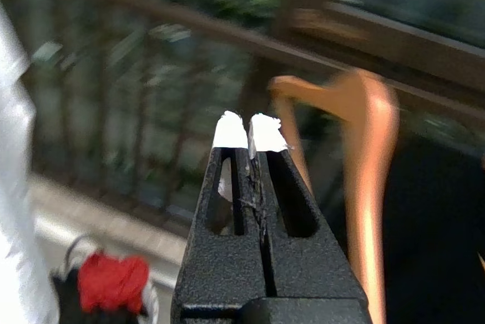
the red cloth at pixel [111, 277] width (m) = 0.199
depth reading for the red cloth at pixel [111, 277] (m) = 1.092
